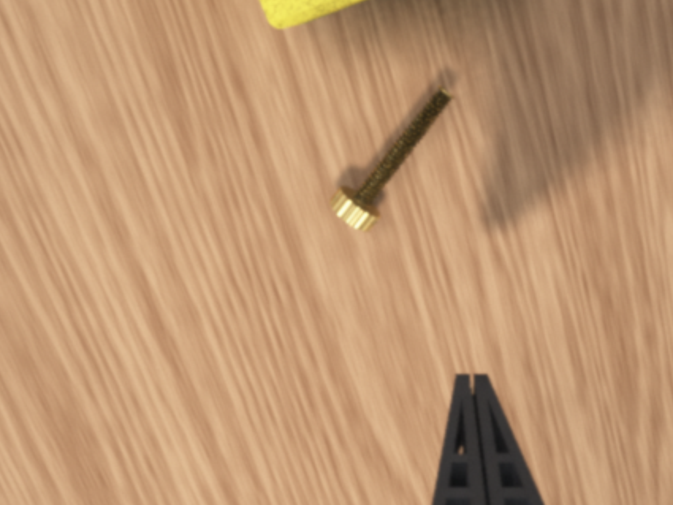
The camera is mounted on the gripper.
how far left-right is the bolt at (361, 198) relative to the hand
About 2.8 cm to the left, I think.
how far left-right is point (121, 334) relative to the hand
About 10.4 cm to the left, I think.
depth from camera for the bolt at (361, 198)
The bolt at (361, 198) sits about 18.6 cm away.
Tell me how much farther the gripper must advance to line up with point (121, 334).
Around 5.0 cm forward.
